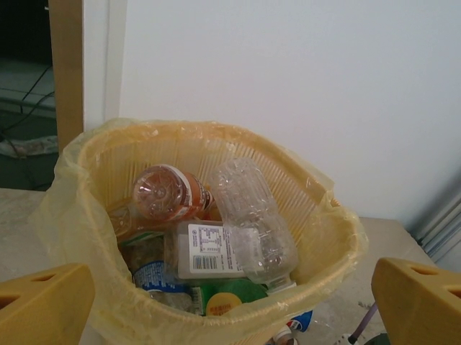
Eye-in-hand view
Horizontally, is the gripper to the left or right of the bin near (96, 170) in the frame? right
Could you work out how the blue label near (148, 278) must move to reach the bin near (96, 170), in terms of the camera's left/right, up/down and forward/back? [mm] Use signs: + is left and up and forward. (+44, +120, -28)
